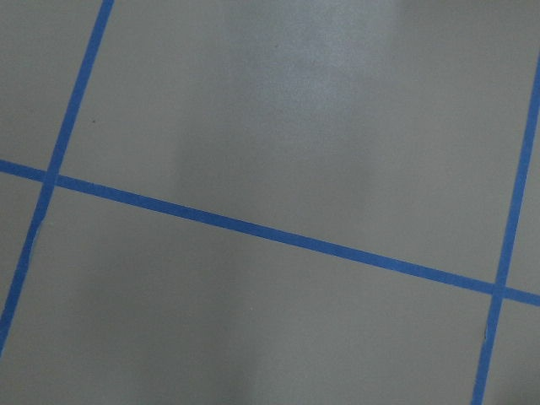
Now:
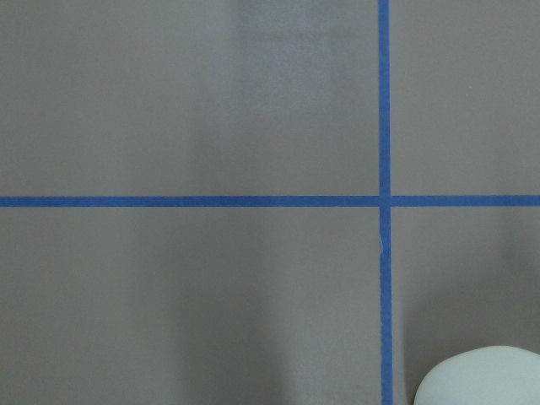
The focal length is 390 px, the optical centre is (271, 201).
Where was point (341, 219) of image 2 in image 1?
[452, 300]
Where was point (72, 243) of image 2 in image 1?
[165, 256]
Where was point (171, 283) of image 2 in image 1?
[263, 324]
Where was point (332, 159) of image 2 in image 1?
[457, 236]
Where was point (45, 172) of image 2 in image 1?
[153, 172]
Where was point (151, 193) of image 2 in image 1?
[263, 224]
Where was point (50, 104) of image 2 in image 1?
[176, 100]
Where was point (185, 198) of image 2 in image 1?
[298, 238]
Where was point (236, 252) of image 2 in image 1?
[339, 308]
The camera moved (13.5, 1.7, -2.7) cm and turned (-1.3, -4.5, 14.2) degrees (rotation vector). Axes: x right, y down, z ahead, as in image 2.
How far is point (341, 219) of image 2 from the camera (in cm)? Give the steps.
Same point in image 1: (452, 300)
Lens distortion: small
Without the rotation = (452, 300) rotated by (1.3, 4.5, -14.2) degrees = (508, 242)
Parallax in x = 508 - 341 = 167 px
Pixels from centre = 508 - 271 = 237 px
Depth = (focal length * move right - pixels from centre * move ahead) / parallax = (390 * 13.5 - 237 * (-2.7)) / 167 = (5265 - (-639.9)) / 167 = 5904.9 / 167 = 35.4 cm
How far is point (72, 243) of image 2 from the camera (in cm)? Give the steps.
Same point in image 1: (165, 256)
Lens distortion: small
Without the rotation = (165, 256) rotated by (1.3, 4.5, -14.2) degrees = (212, 266)
Parallax in x = 212 - 72 = 140 px
Pixels from centre = 212 - 271 = -59 px
Depth = (focal length * move right - pixels from centre * move ahead) / parallax = (390 * 13.5 - (-59) * (-2.7)) / 140 = (5265 - 159.3) / 140 = 5105.7 / 140 = 36.5 cm
